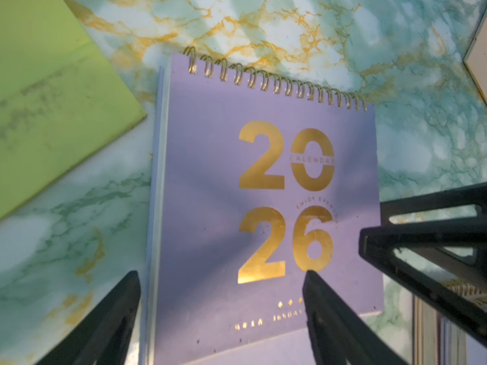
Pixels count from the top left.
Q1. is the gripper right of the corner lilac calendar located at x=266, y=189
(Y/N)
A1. N

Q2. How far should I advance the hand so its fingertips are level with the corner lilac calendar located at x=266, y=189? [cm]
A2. I'd say 4.2 cm.

